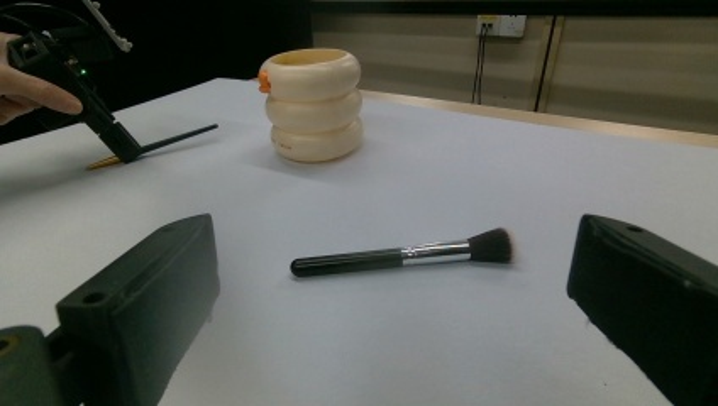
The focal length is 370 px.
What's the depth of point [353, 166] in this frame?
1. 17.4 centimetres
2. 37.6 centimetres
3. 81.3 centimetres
2. 37.6 centimetres
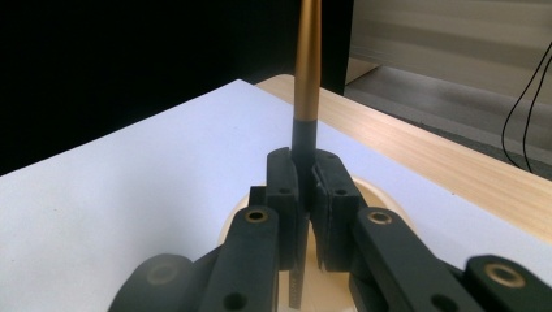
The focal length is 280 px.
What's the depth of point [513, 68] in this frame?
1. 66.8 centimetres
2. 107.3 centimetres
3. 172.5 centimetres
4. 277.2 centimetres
2. 107.3 centimetres
